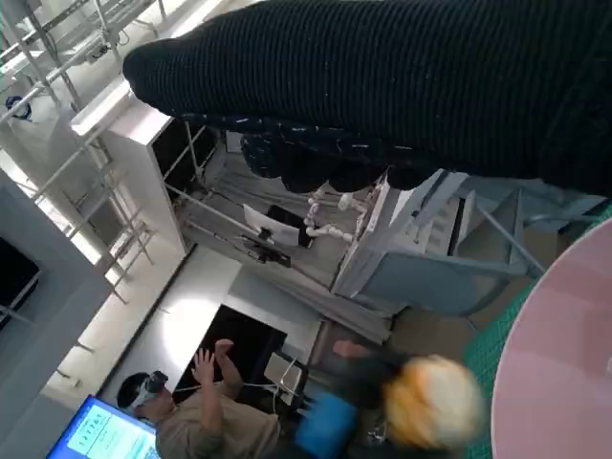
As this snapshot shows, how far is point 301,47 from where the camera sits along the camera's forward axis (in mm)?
76

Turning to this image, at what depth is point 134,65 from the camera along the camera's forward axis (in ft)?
0.297

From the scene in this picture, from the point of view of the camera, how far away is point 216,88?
8.4 centimetres

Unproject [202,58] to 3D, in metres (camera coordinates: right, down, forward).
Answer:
(-0.022, -0.037, 0.083)

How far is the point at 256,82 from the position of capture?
81mm

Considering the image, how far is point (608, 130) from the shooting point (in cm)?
6.1

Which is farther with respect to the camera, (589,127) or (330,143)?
(330,143)

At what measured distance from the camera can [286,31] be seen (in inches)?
3.04

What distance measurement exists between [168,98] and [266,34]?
2.8cm

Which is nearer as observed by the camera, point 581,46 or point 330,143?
point 581,46

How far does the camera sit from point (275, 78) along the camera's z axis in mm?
79

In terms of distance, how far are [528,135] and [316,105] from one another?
0.131 feet

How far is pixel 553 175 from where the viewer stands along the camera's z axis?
0.069m

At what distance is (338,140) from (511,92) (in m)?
0.033

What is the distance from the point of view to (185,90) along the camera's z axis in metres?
0.087

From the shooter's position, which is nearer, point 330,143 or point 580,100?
point 580,100

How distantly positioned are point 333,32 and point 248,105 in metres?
0.023

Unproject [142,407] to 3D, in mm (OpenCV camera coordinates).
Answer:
(-674, 748, 1592)

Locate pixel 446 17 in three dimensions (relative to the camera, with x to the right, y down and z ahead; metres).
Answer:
(0.026, -0.038, 0.069)
